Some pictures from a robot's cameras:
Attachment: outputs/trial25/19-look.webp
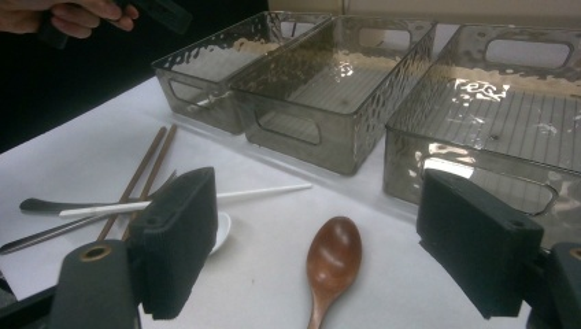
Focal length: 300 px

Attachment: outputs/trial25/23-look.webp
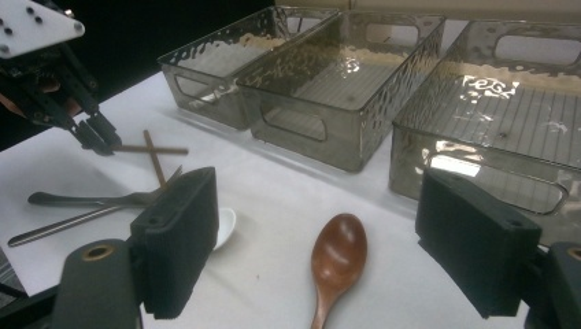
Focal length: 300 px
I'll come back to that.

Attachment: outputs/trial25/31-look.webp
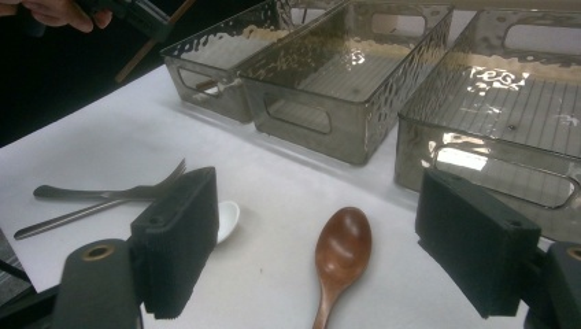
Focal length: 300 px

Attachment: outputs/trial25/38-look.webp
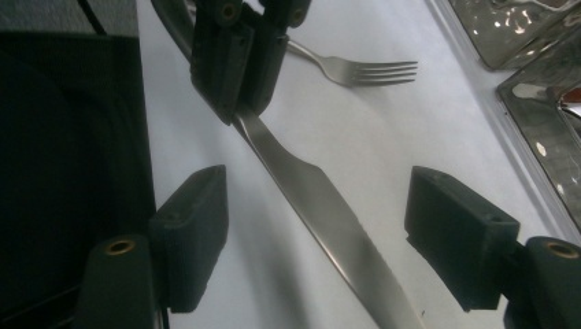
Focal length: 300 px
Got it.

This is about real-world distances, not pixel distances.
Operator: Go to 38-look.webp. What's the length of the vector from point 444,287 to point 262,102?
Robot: Roughly 14.5cm
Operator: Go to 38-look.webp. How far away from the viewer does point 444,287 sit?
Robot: Roughly 16.9cm
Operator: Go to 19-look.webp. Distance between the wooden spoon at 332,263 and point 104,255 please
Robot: Roughly 18.5cm
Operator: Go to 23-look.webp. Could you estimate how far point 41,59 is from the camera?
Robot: Roughly 25.6cm
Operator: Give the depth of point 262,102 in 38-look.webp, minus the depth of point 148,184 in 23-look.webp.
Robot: -21.1cm
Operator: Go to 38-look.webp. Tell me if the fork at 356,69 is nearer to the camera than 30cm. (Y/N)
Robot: Y
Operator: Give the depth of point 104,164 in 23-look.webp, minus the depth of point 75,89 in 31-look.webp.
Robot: -18.0cm
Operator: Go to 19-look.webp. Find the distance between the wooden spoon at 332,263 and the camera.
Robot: Roughly 22.3cm
